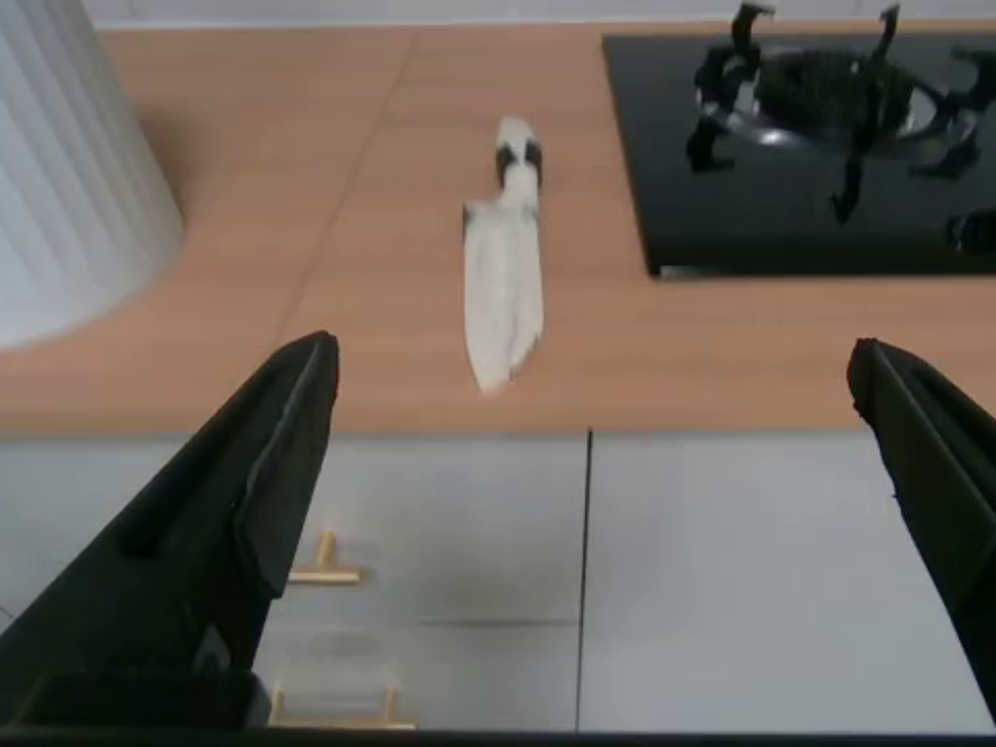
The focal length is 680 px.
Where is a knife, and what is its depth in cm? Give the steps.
Pixel: (507, 270)
Edges: (463, 255), (540, 255)
Size in pixels = 540 - 463 = 77 px
Physical size ≈ 4.2 cm
Distance = focal length * physical size / size in pixels = 680 * 4.2 / 77 = 37.1 cm
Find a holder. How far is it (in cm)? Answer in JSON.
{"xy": [3, 169], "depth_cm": 30.3}
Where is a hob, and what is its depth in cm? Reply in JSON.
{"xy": [864, 125], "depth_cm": 49.8}
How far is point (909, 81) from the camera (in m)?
0.537
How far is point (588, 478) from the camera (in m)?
0.352
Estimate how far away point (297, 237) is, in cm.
40.5
